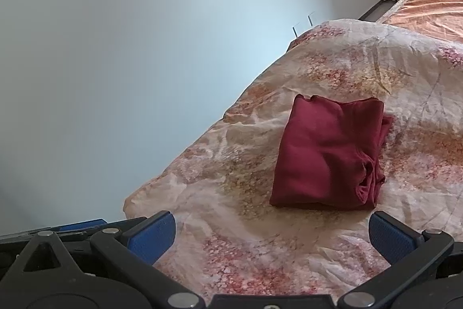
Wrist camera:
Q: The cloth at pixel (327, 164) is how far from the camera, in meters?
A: 0.550 meters
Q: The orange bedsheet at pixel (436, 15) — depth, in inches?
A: 40.8 inches
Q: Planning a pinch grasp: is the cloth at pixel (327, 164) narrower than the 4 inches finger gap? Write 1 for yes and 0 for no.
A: 0
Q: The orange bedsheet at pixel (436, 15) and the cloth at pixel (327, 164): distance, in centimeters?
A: 93.7 centimeters
